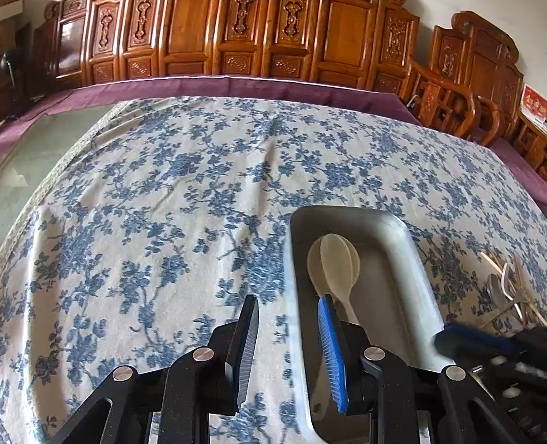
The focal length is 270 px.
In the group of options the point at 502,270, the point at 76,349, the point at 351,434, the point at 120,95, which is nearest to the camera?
the point at 351,434

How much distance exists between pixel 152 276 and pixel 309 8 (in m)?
1.238

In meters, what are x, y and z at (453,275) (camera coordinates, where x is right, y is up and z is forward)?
(0.224, -0.065, 0.280)

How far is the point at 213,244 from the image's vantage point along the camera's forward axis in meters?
0.285

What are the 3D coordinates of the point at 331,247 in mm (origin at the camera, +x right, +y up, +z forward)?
(55, -24, 254)

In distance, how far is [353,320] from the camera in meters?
0.223

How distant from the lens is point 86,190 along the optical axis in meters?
0.327

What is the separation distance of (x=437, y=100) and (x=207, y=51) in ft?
3.248

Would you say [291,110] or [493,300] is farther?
[291,110]

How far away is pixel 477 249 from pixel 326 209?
0.260 meters

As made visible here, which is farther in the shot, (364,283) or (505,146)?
(505,146)

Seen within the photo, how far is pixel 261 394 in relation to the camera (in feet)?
0.599

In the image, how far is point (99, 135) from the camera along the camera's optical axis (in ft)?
1.392

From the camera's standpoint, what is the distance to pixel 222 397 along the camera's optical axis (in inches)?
2.56

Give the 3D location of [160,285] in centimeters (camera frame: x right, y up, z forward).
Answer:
(-11.0, -6.0, 24.3)

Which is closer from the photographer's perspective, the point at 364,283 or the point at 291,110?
the point at 364,283

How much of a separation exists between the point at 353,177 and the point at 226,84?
2.634 ft

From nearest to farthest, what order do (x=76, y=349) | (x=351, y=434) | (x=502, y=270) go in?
(x=351, y=434), (x=76, y=349), (x=502, y=270)

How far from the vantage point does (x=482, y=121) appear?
28.75 inches

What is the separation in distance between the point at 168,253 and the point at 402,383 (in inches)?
10.11

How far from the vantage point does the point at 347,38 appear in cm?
99.0

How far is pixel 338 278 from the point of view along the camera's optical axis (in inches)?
9.57

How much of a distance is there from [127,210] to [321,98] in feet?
2.751
